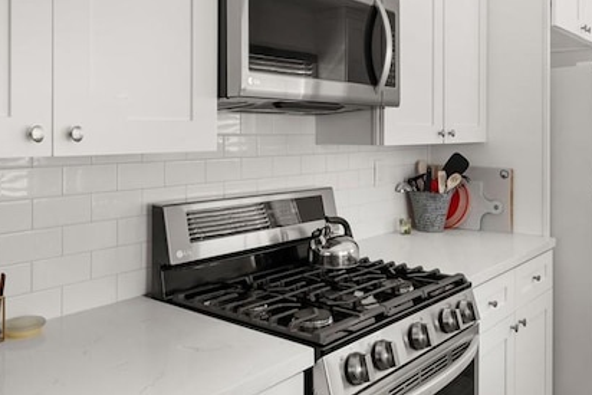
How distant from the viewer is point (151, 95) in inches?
56.9

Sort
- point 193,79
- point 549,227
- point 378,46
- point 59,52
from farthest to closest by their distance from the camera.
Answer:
point 549,227 > point 378,46 > point 193,79 > point 59,52

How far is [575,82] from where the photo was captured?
2598 mm

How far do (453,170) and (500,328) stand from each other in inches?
35.3

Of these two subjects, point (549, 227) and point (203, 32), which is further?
point (549, 227)

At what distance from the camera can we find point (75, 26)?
4.23 ft

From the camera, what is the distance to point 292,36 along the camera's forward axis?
172 centimetres

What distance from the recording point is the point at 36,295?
1.60 meters

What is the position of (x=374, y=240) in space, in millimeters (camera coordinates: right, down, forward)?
(351, 192, 2641)

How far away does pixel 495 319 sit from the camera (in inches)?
84.6

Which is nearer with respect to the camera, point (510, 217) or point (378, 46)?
point (378, 46)

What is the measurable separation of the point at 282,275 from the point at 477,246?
0.96 m

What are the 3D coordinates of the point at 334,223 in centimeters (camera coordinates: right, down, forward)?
(15, 10, 225)

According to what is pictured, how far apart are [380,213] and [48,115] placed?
1745 millimetres

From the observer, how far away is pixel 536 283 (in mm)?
2504

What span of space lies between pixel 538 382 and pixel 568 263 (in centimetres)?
56

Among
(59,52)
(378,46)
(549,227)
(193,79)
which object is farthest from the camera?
(549,227)

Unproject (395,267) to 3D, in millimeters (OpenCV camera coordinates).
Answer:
(342, 241, 2018)

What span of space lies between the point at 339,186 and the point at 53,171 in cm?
120

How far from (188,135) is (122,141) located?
0.62ft

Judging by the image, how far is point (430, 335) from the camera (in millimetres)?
1690

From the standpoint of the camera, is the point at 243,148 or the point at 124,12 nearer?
the point at 124,12

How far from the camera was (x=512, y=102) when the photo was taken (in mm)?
2770
